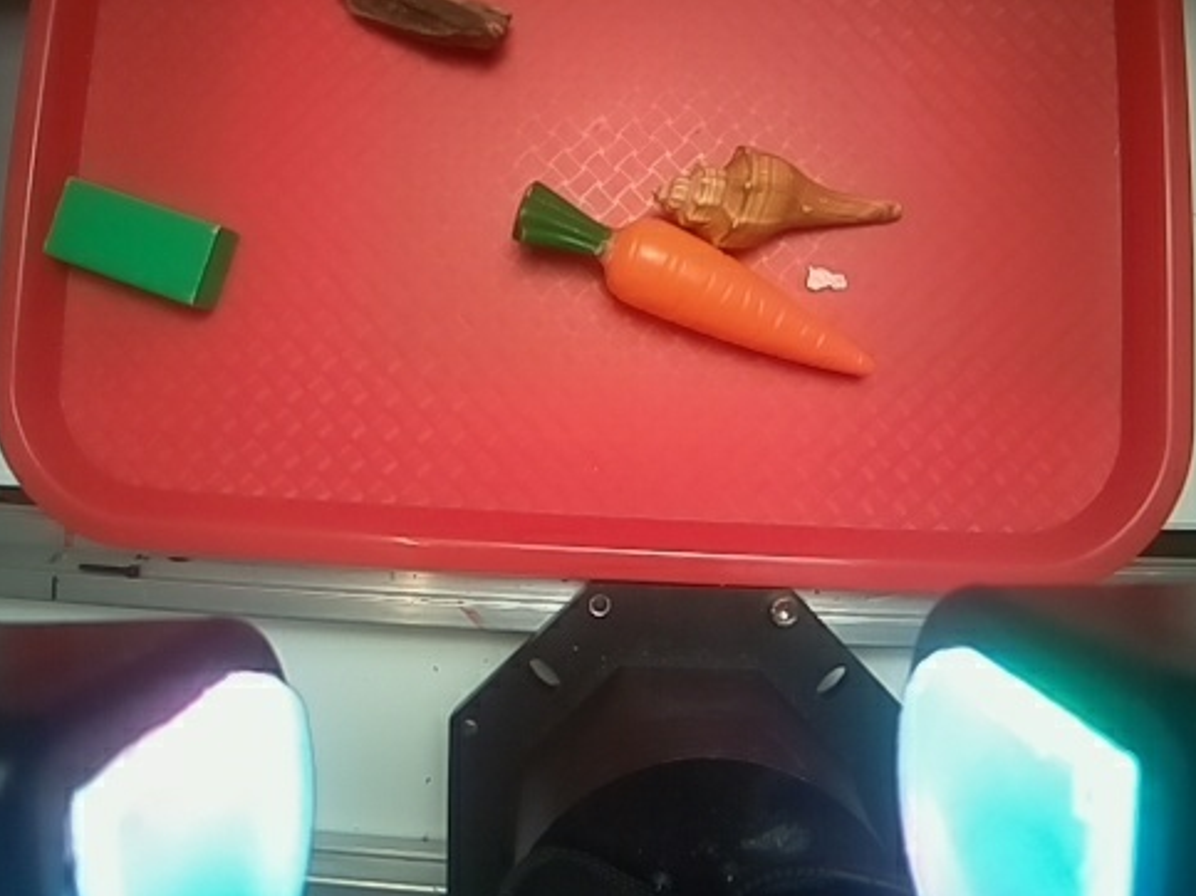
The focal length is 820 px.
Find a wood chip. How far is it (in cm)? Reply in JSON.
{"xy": [422, 6], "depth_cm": 29.0}
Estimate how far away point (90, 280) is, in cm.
29.7
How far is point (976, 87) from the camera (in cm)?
29.4
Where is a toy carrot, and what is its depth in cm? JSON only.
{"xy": [709, 290], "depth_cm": 27.4}
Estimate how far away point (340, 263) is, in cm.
29.5
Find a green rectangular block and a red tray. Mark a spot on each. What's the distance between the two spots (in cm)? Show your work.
Green rectangular block: at (137, 243), depth ≈ 28.6 cm
Red tray: at (570, 449), depth ≈ 28.9 cm
Offset in the image plane ≈ 17.1 cm
Depth offset = 28.9 - 28.6 = 0.3 cm
Total distance = sqrt(offset in the image plane^2 + depth offset^2) = sqrt(17.1^2 + 0.3^2) = 17.1 cm
